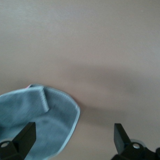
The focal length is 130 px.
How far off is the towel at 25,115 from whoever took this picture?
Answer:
Its depth is about 25.6cm.
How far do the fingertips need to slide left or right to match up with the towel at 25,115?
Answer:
About 10.3cm to the left.
